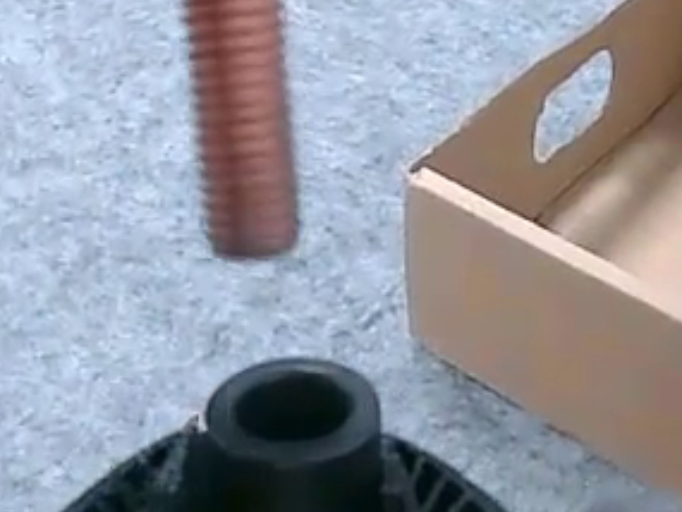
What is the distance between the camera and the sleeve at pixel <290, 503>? 12.0 cm
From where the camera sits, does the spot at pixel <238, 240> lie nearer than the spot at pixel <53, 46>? Yep
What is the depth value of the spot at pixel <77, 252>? 37.8 cm
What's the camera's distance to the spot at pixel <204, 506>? 12.5 cm
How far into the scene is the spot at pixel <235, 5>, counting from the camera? 11.2 cm
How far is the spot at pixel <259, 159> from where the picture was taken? 11.8 cm
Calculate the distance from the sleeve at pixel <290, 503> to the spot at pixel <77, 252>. 27.3 cm
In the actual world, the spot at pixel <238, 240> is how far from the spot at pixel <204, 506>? 3.1 cm
